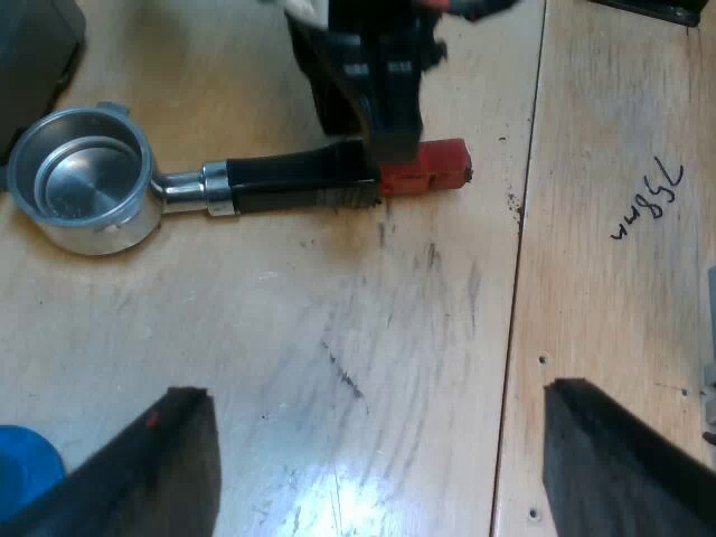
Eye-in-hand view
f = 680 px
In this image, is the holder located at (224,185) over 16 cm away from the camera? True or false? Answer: True
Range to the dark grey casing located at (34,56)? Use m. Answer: Depth: 0.319 m.
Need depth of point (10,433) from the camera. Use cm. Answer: About 26.4 cm.
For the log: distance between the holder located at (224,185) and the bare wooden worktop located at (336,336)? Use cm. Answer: Close to 8.8 cm.
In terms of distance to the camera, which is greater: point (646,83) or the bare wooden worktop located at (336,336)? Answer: Point (646,83).
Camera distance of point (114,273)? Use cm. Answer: Estimated at 31.3 cm.
